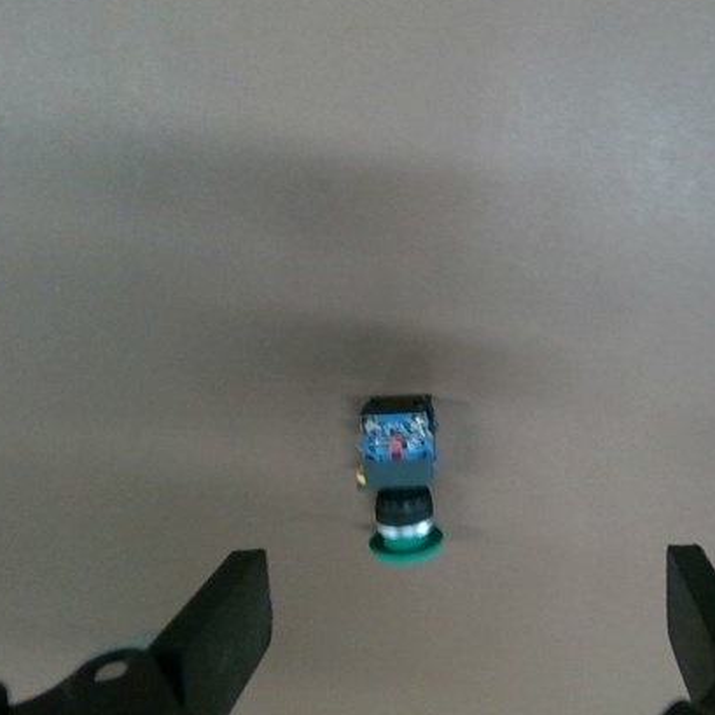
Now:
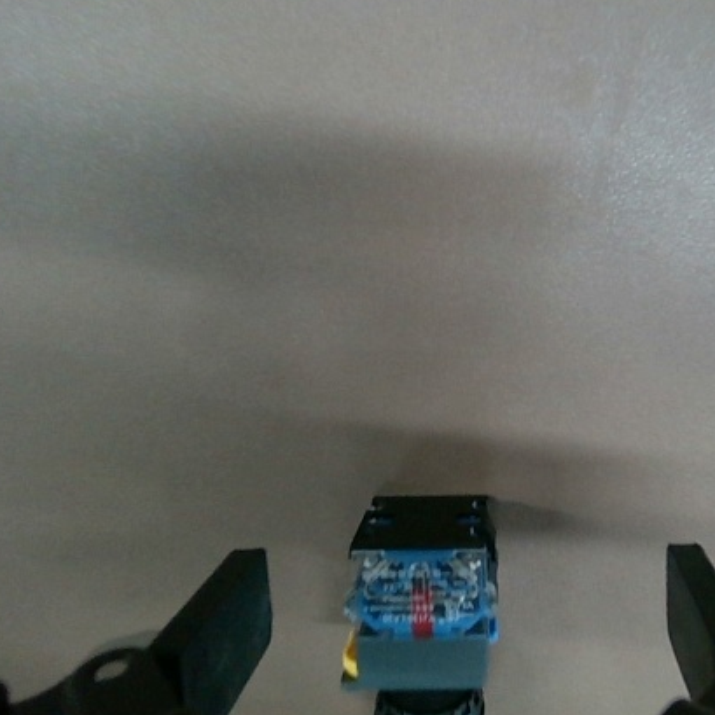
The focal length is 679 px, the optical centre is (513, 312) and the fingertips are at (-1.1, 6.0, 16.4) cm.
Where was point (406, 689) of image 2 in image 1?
[391, 487]
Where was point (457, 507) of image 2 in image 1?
[414, 398]
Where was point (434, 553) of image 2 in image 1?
[401, 415]
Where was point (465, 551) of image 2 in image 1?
[417, 414]
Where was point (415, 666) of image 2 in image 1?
[394, 475]
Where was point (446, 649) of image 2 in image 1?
[409, 466]
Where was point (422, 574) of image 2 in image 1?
[394, 426]
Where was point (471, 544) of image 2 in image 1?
[419, 407]
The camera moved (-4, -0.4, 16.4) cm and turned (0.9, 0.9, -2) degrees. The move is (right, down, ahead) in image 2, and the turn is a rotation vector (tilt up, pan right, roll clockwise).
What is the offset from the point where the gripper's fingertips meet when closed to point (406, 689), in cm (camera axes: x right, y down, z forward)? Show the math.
Match in image 1: (391, 487)
Lens distortion: small
With the camera's turn undone = (391, 487) rotated by (-0.9, -0.9, 2) degrees = (373, 494)
Disparity in y = 494 - 689 = -195 px
Pixels from centre = 494 - 312 = 182 px
Depth = (focal length · move down - pixels from centre · move ahead) / disparity = (679 · (-0.4) - 182 · 16.4) / (-195) = (-271.6 - 2984.8) / (-195) = -3256.4 / (-195) = 16.7 cm
Right of the camera = (x - centre x) · depth / focal length = (406 - 513) · 16.7 / 679 = -2.6 cm
Down from the camera = (y - centre y) · depth / focal length = (689 - 312) · 16.7 / 679 = 9.3 cm
Offset = (right, down, depth) - fingertips = (-2.6, 9.3, 16.7) - (-1.1, 6.0, 16.4) = (-1.5, 3.3, 0.3) cm
Is that point where the fingertips would close? no
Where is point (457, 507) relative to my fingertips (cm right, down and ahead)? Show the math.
Match in image 1: (414, 398)
Lens distortion: small
With the camera's turn undone = (414, 398) rotated by (-0.9, -0.9, 2) degrees = (400, 405)
Disparity in y = 405 - 507 = -102 px
Pixels from centre = 405 - 312 = 93 px
Depth = (focal length · move down - pixels from centre · move ahead) / disparity = (679 · (-0.4) - 93 · 16.4) / (-102) = (-271.6 - 1525.2) / (-102) = -1796.8 / (-102) = 17.6 cm
Right of the camera = (x - centre x) · depth / focal length = (457 - 513) · 17.6 / 679 = -1.5 cm
Down from the camera = (y - centre y) · depth / focal length = (507 - 312) · 17.6 / 679 = 5.1 cm
Offset = (right, down, depth) - fingertips = (-1.5, 5.1, 17.6) - (-1.1, 6.0, 16.4) = (-0.4, -0.9, 1.2) cm
Is that point where the fingertips would close? maybe
